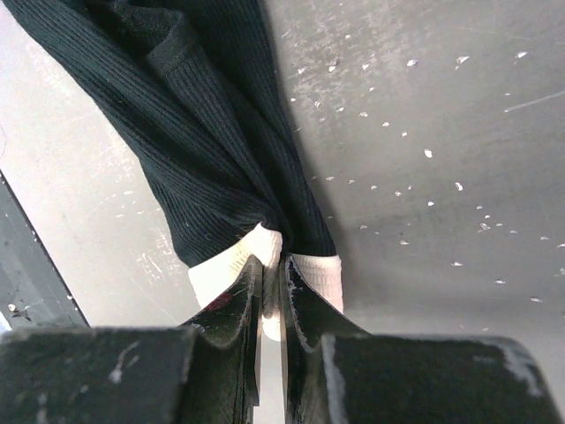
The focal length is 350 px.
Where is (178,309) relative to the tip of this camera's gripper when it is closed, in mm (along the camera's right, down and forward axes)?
(-61, 39, 66)

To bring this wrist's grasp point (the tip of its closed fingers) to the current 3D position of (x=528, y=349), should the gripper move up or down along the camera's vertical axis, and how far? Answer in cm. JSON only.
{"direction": "down", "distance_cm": 3.2}

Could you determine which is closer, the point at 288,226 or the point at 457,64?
the point at 457,64

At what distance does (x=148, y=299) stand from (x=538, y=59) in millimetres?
228

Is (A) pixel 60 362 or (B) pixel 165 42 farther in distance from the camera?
(B) pixel 165 42

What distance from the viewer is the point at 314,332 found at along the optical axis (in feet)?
0.23

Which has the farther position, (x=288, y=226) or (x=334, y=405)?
(x=288, y=226)

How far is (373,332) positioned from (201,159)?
10.9 cm

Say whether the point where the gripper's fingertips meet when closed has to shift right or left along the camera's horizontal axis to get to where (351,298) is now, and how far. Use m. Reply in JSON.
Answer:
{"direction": "right", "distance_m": 0.035}

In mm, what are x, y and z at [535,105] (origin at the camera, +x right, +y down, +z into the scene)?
(77, -33, 104)

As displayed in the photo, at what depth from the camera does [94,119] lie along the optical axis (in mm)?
185

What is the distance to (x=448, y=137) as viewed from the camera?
0.12m

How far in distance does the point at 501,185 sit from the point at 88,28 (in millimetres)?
159

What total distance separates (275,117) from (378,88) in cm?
3.9

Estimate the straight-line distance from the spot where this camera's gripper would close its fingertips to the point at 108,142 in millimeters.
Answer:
116

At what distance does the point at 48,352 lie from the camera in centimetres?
3.3

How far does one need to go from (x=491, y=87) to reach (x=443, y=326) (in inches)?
3.70

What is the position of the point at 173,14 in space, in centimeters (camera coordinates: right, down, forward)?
(-3.9, -7.2, 12.2)

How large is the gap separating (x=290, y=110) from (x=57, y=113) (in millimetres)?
145

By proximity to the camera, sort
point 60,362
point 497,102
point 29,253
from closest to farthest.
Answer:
point 60,362, point 497,102, point 29,253

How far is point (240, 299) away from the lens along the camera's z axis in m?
0.09

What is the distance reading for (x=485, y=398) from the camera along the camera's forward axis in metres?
0.03

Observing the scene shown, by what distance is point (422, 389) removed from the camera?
0.102ft

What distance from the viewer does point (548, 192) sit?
0.11m

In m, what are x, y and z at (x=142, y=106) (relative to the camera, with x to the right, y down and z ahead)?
(-0.054, -0.042, 0.132)

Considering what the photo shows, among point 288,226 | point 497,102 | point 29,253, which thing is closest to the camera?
point 497,102

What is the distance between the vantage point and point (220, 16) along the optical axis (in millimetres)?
126
